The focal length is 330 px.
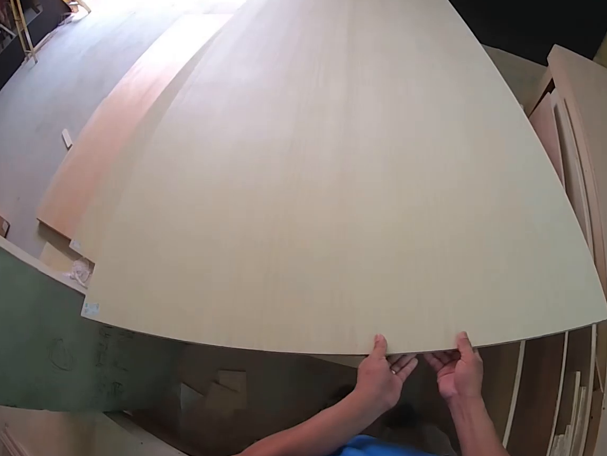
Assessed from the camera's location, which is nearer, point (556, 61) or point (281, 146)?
point (281, 146)

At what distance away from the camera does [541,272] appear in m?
0.535

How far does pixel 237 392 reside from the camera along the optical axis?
140.9 centimetres

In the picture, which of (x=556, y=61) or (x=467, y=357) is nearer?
(x=467, y=357)

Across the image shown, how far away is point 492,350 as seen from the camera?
0.758 meters

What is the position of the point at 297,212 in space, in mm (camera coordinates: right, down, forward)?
(-13, -33, 697)

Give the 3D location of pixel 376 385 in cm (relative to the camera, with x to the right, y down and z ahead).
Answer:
(9.9, 24.2, 44.4)

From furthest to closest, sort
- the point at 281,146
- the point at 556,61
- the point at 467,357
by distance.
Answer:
the point at 556,61
the point at 281,146
the point at 467,357

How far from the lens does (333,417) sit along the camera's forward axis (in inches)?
16.66

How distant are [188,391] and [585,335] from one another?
1.600 meters

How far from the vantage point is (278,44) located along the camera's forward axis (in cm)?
113.4

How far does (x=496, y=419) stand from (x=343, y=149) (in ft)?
2.711

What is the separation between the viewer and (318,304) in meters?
0.589

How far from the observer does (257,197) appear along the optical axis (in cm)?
72.8

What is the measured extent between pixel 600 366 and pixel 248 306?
90.5cm

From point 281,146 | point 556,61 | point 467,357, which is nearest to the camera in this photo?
point 467,357

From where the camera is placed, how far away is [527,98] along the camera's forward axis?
1.640m

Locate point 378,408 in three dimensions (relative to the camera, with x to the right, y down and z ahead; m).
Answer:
(0.100, 0.277, 0.431)

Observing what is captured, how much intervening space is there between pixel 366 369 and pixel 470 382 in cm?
17.6

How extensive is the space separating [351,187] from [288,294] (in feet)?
0.896

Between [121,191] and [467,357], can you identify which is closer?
[467,357]

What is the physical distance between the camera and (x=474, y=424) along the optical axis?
398 millimetres

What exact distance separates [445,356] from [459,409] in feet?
0.385
